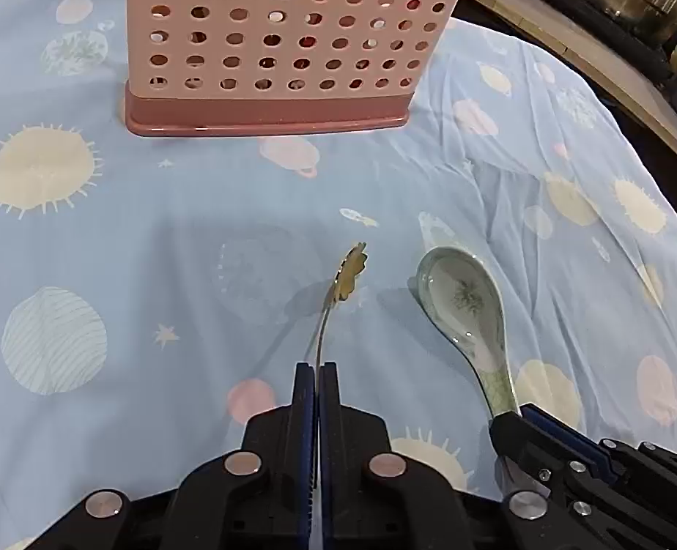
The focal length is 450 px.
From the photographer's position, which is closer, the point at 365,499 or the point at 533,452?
the point at 365,499

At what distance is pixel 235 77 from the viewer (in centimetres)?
21.6

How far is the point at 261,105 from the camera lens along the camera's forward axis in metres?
0.237

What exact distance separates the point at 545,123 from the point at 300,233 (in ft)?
0.884

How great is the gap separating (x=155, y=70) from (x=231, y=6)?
0.052 m

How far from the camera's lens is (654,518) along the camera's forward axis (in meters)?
0.106

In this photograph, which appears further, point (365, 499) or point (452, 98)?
point (452, 98)

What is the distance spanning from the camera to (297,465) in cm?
8.2

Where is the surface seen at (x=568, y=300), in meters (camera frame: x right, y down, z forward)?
(0.137, 0.016, 0.244)

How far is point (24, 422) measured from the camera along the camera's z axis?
0.132 metres

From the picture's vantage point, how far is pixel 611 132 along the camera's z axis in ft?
1.255

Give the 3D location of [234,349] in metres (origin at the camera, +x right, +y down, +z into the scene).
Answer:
(-0.042, 0.030, 0.177)

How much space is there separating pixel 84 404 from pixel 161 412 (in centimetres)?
3.0

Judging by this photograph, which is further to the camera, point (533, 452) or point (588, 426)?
point (588, 426)

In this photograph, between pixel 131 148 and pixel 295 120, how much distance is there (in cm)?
9.6

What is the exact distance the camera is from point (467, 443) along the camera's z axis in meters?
0.182

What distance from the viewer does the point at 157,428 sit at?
151mm

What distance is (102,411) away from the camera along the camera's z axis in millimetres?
147

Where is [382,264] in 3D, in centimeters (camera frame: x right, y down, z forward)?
(2.1, -0.5, 22.2)

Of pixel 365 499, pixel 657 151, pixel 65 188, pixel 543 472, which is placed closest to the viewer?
pixel 365 499

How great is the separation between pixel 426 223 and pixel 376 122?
0.081 metres

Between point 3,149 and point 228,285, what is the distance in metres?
0.153

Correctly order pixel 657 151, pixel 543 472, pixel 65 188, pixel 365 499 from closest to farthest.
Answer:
pixel 365 499
pixel 543 472
pixel 65 188
pixel 657 151
